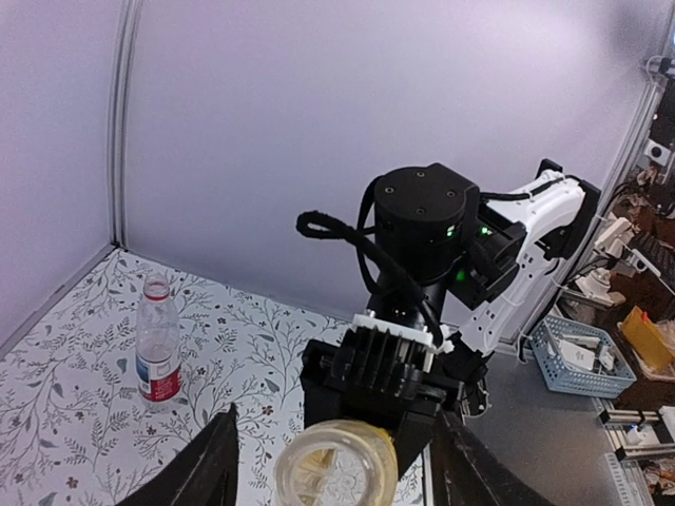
Question: Give me the depth of pixel column 492, row 341. (Unit: cm)
Answer: Approximately 50.6 cm.

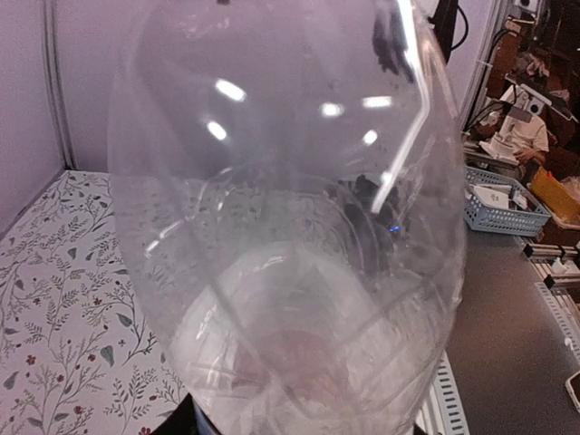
Question: Give me the depth of pixel column 76, row 380. (Unit: cm)
Answer: Approximately 29.5 cm.

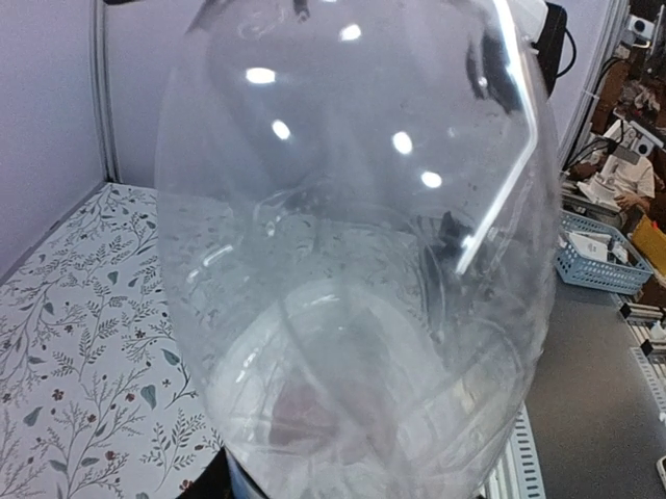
Question: Give me the depth of pixel column 46, row 297. (Unit: cm)
Answer: Approximately 42.5 cm.

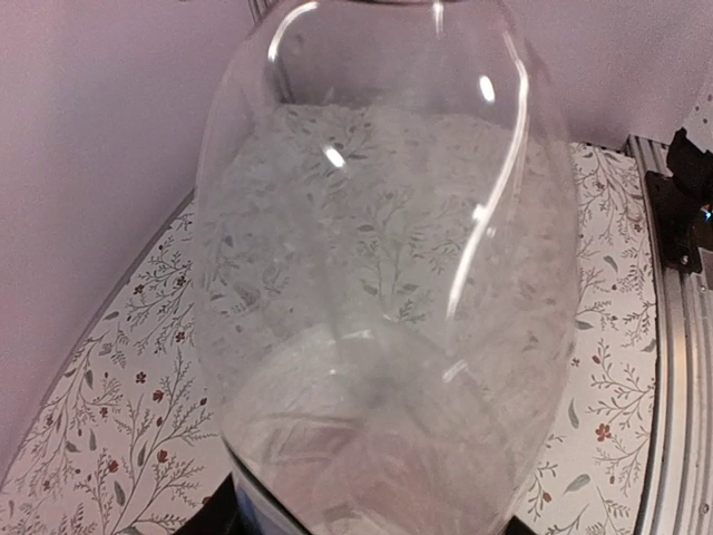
Question: Give me the depth of pixel column 646, row 439. (Unit: cm)
Answer: Approximately 27.2 cm.

